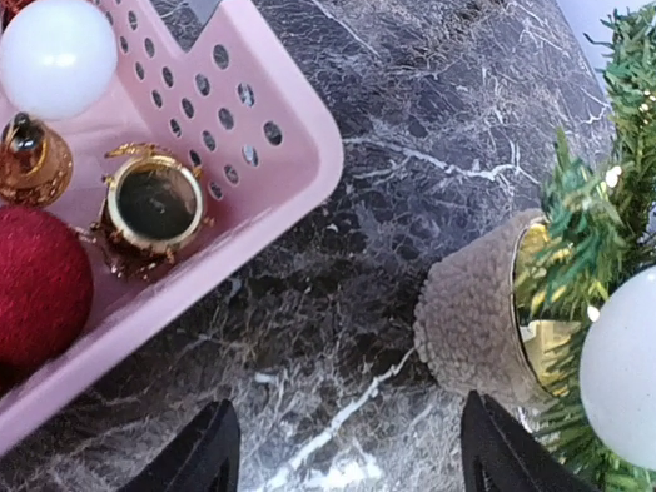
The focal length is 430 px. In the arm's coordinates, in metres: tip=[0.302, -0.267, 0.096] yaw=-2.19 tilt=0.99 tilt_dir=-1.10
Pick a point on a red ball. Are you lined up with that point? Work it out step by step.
Red ball: at (18, 283)
Going straight down, the gripper lands at: (228, 399)
Error right in the image ≈ -0.081 m
Error up in the image ≈ 0.027 m
Image right, in the arm's axes = (cos(yaw), sin(yaw)) = (cos(-2.19), sin(-2.19)) = (-0.580, -0.814)
Image up, in the arm's axes = (-sin(yaw), cos(yaw)) = (0.814, -0.580)
Move = error right · image right + error up · image up = -0.081 · (-0.580, -0.814) + 0.027 · (0.814, -0.580) = (0.069, 0.050) m
Goal = tip + move = (0.302, -0.267) + (0.069, 0.050) = (0.371, -0.217) m
Distance to move = √(0.069² + 0.050²) = 0.085 m
Lined up (within 0.02 m)? 0.085 ≥ 0.02, so no
